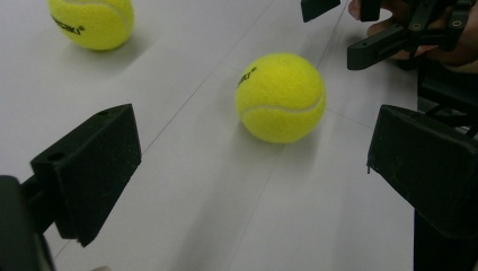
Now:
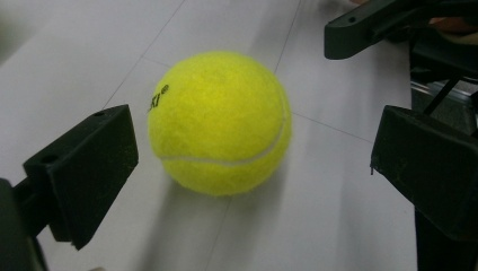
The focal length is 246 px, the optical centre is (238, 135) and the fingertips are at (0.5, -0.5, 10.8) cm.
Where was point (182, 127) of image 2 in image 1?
[265, 87]
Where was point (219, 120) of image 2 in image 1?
[287, 84]
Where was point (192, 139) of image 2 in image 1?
[270, 94]
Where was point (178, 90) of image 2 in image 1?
[263, 69]
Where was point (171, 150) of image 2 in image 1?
[256, 101]
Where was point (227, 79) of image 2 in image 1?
[291, 64]
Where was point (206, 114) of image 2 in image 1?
[280, 80]
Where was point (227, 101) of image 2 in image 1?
[291, 74]
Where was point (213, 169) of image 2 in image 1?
[280, 113]
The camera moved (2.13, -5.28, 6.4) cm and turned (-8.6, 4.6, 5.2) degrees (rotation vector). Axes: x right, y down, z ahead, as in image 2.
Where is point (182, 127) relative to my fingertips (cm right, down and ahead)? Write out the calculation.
Same point in image 1: (265, 87)
Lens distortion: small
Corrected for the turn = (265, 87) rotated by (8.6, -4.6, -5.2) degrees = (240, 46)
Disparity in y = 46 - 127 = -81 px
Pixels from centre = 46 - 135 = -89 px
Depth = (focal length · move down - pixels from centre · move ahead) / disparity = (246 · (-5.28) - (-89) · 6.4) / (-81) = (-1298.88 - (-569.6)) / (-81) = -729.28 / (-81) = 9.0 cm
Right of the camera = (x - centre x) · depth / focal length = (182 - 238) · 9.0 / 246 = -2.0 cm
Down from the camera = (y - centre y) · depth / focal length = (127 - 135) · 9.0 / 246 = -0.3 cm
From the fingertips = (right, down, depth) - fingertips = (-2.0, -0.3, 9.0) - (0.5, -0.5, 10.8) = (-2.5, 0.2, -1.8) cm
Is that point where the fingertips would close? maybe
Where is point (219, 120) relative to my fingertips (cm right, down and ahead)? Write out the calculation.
Same point in image 1: (287, 84)
Lens distortion: small
Corrected for the turn = (287, 84) rotated by (8.6, -4.6, -5.2) degrees = (262, 41)
Disparity in y = 41 - 120 = -79 px
Pixels from centre = 41 - 135 = -94 px
Depth = (focal length · move down - pixels from centre · move ahead) / disparity = (246 · (-5.28) - (-94) · 6.4) / (-79) = (-1298.88 - (-601.6)) / (-79) = -697.28 / (-79) = 8.8 cm
Right of the camera = (x - centre x) · depth / focal length = (219 - 238) · 8.8 / 246 = -0.7 cm
Down from the camera = (y - centre y) · depth / focal length = (120 - 135) · 8.8 / 246 = -0.5 cm
From the fingertips = (right, down, depth) - fingertips = (-0.7, -0.5, 8.8) - (0.5, -0.5, 10.8) = (-1.2, 0.0, -2.0) cm
Is that point where the fingertips would close? yes
